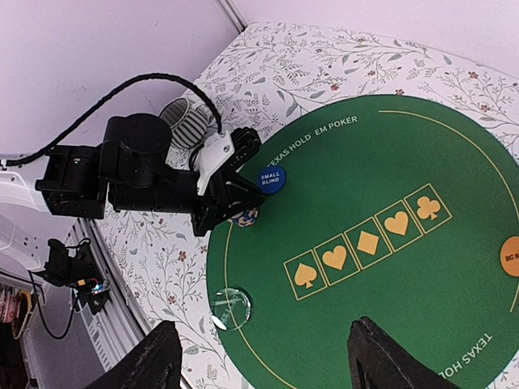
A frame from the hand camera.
How far must the jaws travel forward to reach the level of the blue button at x=272, y=177? 0.333 m
Horizontal alignment with the blue button at x=272, y=177 requires moving which way, left or right? right
